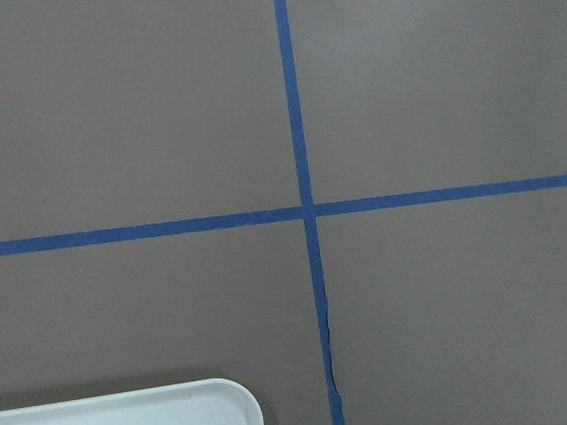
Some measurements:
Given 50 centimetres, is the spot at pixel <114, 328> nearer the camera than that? Yes.
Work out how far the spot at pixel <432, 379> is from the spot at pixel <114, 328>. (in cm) Looks like 24.9 centimetres.
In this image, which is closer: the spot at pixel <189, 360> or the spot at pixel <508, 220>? The spot at pixel <189, 360> is nearer.
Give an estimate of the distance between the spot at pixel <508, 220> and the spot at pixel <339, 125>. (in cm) 16.7 centimetres or so.
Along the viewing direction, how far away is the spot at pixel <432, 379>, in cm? About 37.0 centimetres from the camera.
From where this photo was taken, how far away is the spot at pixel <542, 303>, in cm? It's about 39.4 centimetres away.
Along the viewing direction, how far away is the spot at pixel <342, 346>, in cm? Close to 36.0 centimetres.
